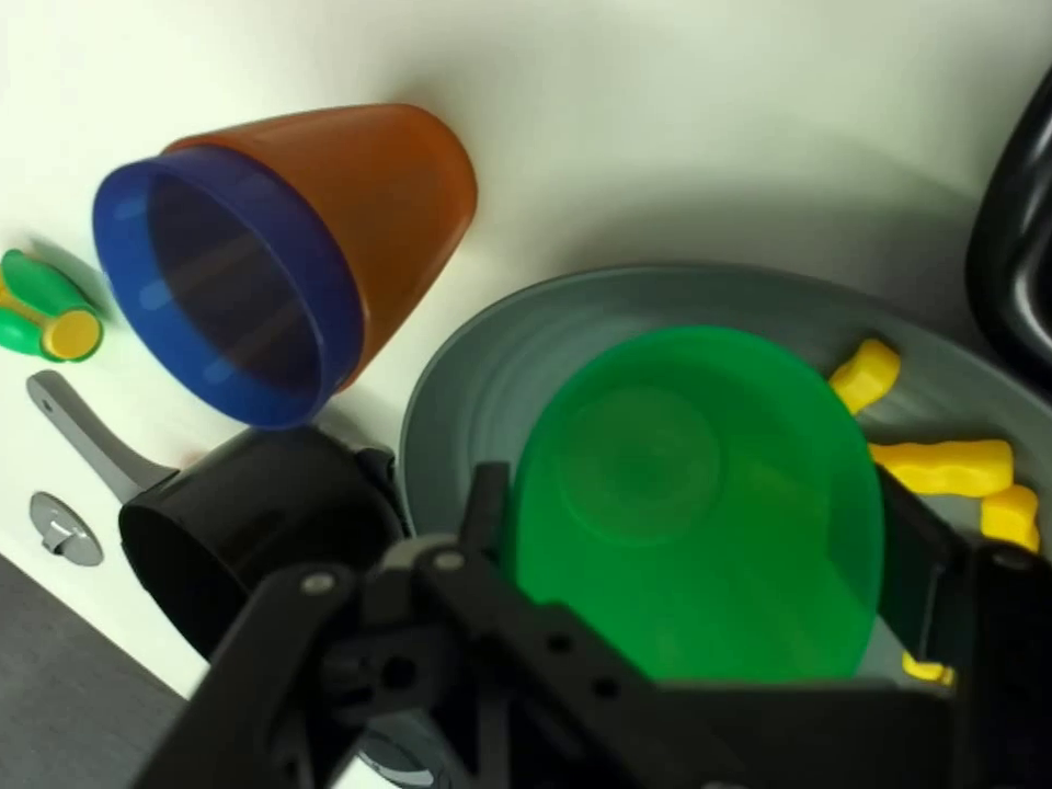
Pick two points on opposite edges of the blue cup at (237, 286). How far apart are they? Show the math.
Real size ≈ 7.2 cm
Opposite edges: (126, 165), (333, 391)
Size in the image = √((333 - 126)² + (391 - 165)²) = 306 px
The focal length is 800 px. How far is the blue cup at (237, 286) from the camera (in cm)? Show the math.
Distance from the camera = focal length × real size / size in the image = 800 × 7.2 / 306 = 18.8 cm
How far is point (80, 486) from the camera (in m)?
0.557
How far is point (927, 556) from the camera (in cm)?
12.6
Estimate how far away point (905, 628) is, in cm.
13.4
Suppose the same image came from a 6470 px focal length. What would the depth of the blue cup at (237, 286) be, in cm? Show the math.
Distance from the camera = focal length × real size / size in the image = 6470 × 7.2 / 306 = 152.2 cm
